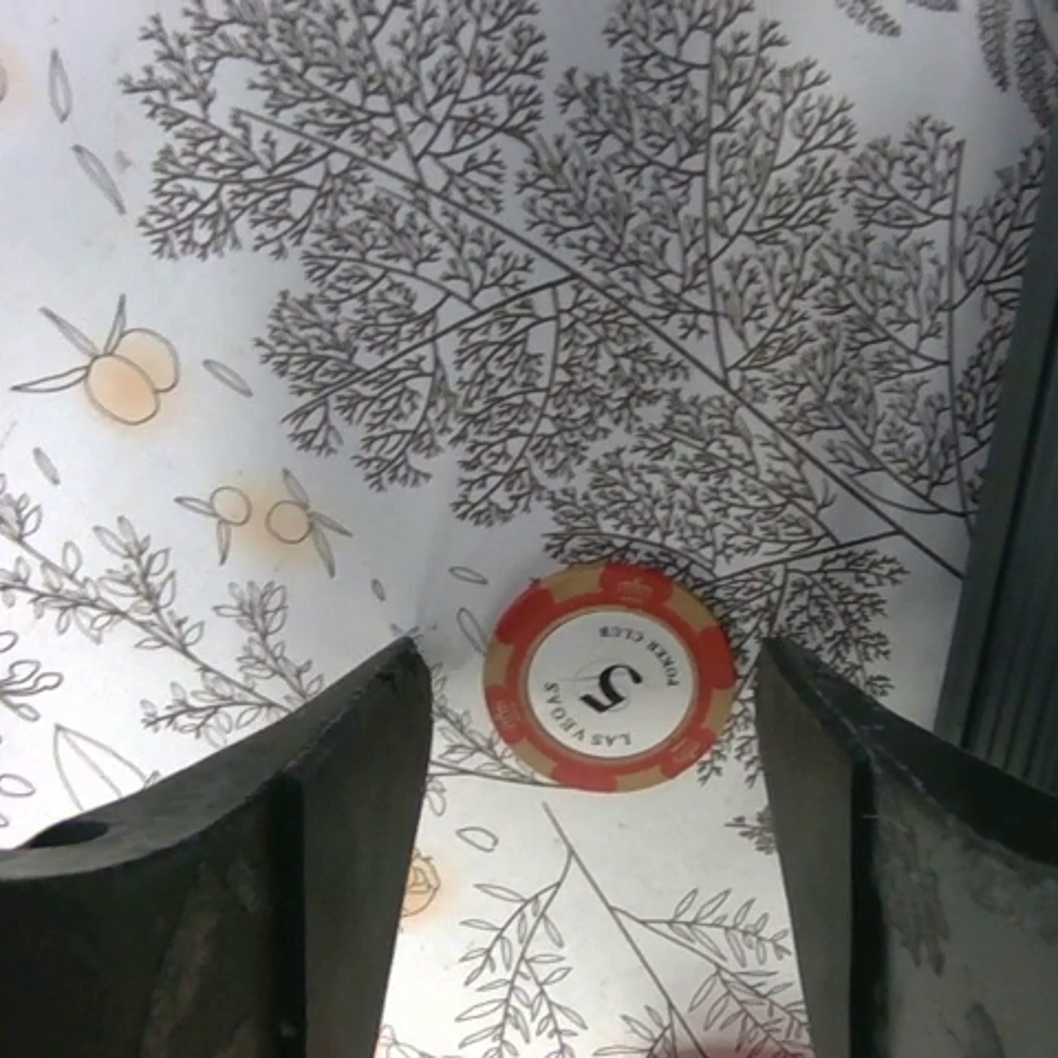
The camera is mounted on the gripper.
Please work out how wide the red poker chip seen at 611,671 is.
4.0cm
